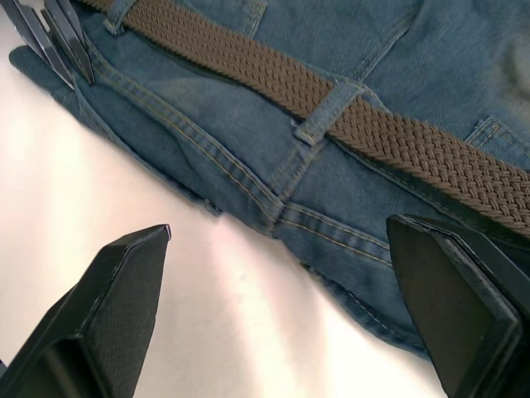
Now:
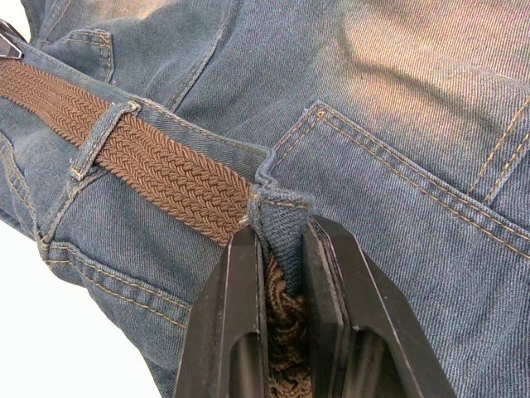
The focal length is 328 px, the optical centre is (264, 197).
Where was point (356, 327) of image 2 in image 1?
on the gripper
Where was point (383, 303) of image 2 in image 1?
on the gripper
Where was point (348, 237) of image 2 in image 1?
on the gripper
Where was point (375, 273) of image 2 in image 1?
on the gripper
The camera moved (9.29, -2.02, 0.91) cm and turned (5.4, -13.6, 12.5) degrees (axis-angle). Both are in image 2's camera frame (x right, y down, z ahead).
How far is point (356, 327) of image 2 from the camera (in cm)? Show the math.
Match in image 1: it moves with the camera, so can't triangulate
Depth ≈ 5.6 cm
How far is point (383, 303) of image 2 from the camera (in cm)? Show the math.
Match in image 1: it moves with the camera, so can't triangulate
Depth ≈ 6.1 cm
